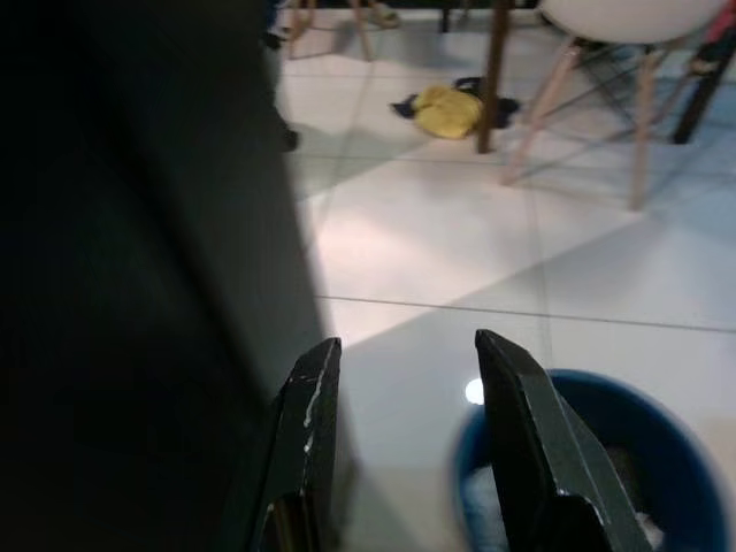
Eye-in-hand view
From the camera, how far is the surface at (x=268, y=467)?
7.2 centimeters
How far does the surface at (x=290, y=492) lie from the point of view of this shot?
6.8 centimeters
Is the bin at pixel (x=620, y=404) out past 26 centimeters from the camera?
Yes
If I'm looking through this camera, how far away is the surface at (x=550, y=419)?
7.7 centimeters
